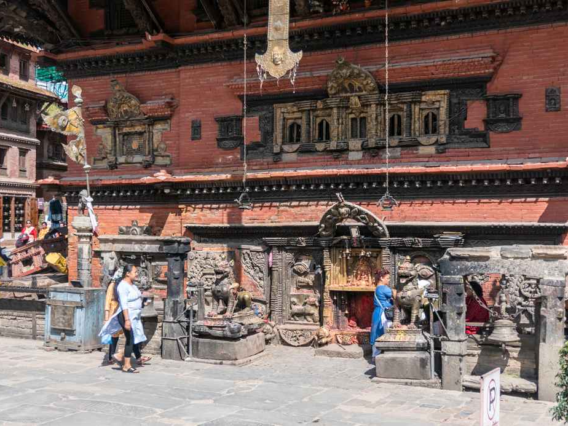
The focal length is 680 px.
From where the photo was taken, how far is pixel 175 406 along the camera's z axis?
957 cm

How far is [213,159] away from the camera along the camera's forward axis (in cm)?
1758

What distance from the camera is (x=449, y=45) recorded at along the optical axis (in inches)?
584

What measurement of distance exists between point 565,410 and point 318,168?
9.88 meters

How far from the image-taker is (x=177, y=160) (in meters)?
18.3

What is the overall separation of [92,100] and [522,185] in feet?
39.3

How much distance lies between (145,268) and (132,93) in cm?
663

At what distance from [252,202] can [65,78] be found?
7.39 meters

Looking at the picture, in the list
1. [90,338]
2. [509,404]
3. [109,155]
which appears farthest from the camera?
[109,155]

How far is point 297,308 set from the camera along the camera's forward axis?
1553 cm

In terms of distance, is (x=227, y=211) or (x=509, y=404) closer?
(x=509, y=404)

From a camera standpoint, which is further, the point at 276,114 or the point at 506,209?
the point at 276,114

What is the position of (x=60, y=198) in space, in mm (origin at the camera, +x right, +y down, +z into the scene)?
(-9705, -614, 29585)

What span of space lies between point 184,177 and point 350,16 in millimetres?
5625

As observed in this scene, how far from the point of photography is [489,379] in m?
6.06

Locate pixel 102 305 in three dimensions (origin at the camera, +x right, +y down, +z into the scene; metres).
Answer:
(-3.72, 1.89, 13.95)

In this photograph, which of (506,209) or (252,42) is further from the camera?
(252,42)

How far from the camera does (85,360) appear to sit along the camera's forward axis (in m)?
12.8

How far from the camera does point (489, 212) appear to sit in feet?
47.1

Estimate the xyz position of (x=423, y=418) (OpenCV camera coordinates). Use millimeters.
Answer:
(1829, 2706, 8993)

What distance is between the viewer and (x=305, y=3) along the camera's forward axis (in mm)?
15935

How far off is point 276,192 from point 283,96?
2.37 meters

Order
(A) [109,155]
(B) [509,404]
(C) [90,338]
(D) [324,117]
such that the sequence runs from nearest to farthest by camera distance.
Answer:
(B) [509,404] → (C) [90,338] → (D) [324,117] → (A) [109,155]
